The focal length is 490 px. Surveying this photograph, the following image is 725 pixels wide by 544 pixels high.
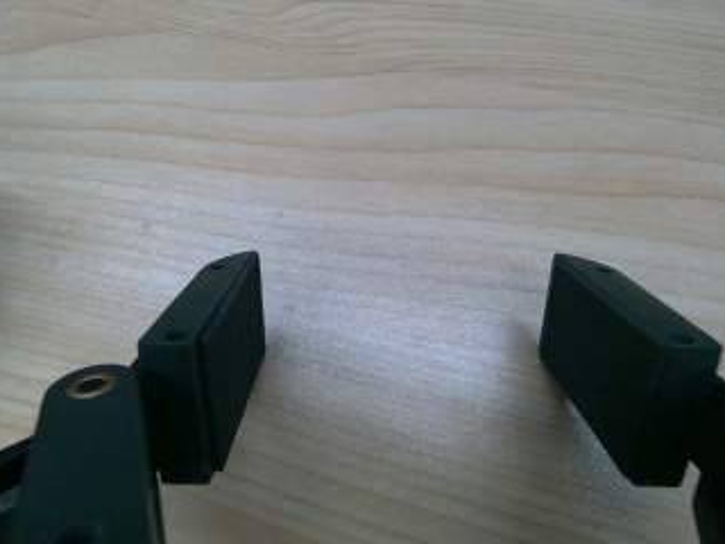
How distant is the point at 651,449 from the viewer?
68 millimetres

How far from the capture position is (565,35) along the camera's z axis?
0.161 metres

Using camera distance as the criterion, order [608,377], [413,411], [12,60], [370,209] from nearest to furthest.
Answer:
[608,377]
[413,411]
[370,209]
[12,60]

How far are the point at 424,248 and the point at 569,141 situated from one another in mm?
56

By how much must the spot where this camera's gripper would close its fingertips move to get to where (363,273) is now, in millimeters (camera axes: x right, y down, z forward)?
(-9, -6, 5)

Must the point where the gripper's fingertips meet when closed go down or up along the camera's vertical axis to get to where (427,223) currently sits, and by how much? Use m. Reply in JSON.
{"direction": "up", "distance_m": 0.019}

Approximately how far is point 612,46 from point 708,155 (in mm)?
49

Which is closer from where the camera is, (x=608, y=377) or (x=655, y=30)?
(x=608, y=377)

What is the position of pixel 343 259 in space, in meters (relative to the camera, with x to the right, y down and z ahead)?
(-0.005, -0.003, 0.119)

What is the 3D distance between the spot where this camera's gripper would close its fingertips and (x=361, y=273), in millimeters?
12

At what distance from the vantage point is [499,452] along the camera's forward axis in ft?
0.319

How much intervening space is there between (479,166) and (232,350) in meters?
0.087

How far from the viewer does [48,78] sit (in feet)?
0.488

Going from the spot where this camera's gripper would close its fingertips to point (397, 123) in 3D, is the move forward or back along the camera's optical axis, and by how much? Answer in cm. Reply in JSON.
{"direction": "forward", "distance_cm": 2.8}

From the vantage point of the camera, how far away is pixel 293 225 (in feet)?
0.405

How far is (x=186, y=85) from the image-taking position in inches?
5.80

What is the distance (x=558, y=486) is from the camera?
0.094 metres

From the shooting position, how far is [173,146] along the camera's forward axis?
0.136m

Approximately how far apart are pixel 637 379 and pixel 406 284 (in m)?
0.057

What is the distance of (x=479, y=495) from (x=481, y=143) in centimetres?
9.1

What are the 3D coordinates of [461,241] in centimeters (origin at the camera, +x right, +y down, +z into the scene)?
(2.4, -0.8, 12.2)

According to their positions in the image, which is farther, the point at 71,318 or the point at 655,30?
the point at 655,30

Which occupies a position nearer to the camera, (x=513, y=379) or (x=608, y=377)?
(x=608, y=377)

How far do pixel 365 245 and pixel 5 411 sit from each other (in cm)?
8.4

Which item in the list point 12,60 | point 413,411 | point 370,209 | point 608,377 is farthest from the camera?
point 12,60

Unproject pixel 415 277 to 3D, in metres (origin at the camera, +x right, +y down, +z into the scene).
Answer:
(0.013, 0.001, 0.117)

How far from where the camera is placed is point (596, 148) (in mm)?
137
